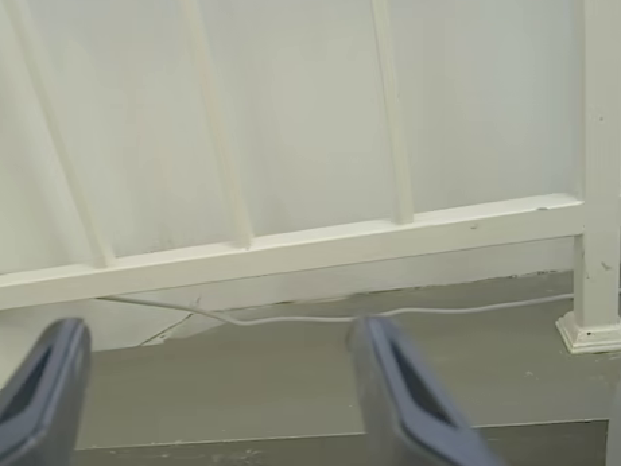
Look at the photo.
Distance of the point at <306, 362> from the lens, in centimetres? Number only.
86.7

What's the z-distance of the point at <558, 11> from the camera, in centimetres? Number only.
90.1

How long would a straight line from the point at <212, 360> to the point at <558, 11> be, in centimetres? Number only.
63.2

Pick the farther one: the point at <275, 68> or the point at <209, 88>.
point at <275, 68>

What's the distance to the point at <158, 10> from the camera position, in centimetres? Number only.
90.2

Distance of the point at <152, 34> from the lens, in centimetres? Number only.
91.2

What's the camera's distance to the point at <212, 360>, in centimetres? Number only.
91.0

